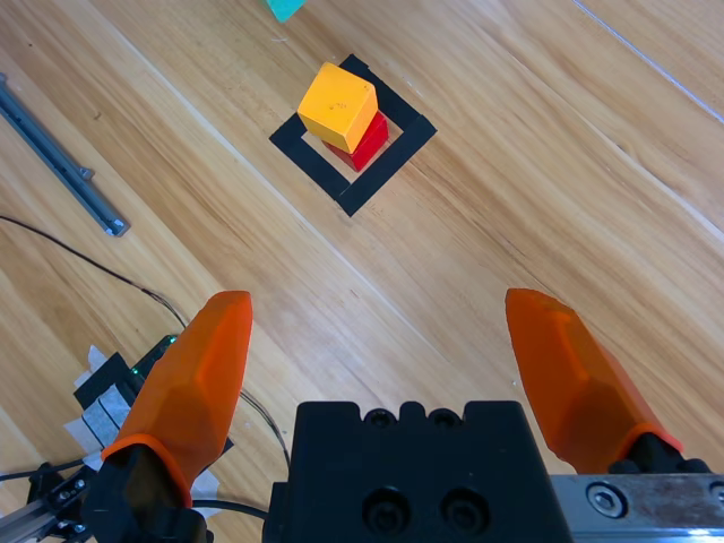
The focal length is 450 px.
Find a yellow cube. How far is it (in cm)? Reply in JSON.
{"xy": [337, 108], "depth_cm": 29.7}
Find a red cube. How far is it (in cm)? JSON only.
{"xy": [376, 136], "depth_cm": 34.4}
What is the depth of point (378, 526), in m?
0.069
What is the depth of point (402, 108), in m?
0.373
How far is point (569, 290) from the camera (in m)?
0.347
